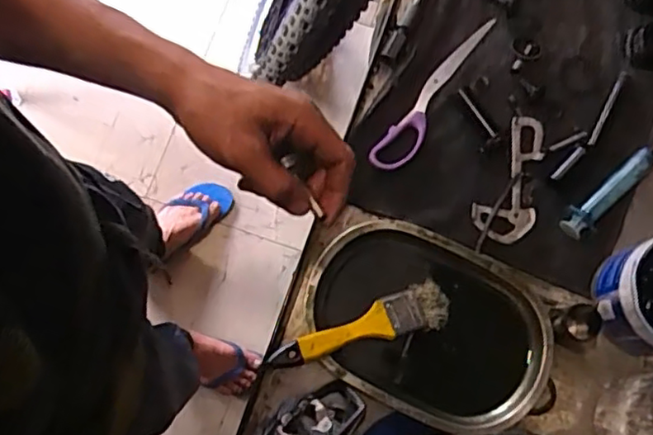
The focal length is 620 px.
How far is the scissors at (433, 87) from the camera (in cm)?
60.9
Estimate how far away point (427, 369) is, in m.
0.550
